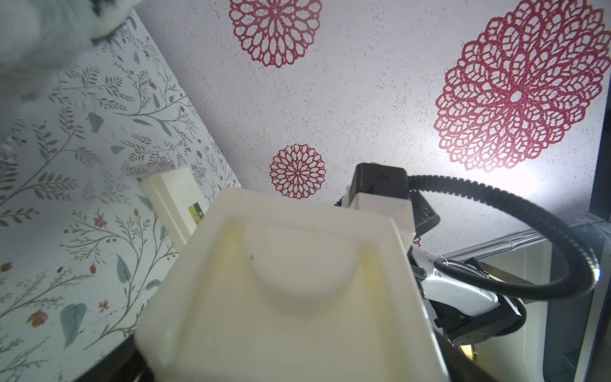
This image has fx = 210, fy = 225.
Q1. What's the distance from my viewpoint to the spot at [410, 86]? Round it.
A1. 53 centimetres

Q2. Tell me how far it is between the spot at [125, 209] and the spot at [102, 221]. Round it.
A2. 3 centimetres

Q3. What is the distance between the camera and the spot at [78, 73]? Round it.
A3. 28 centimetres

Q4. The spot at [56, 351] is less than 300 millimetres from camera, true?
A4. yes

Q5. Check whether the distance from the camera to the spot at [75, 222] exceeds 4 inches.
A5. yes

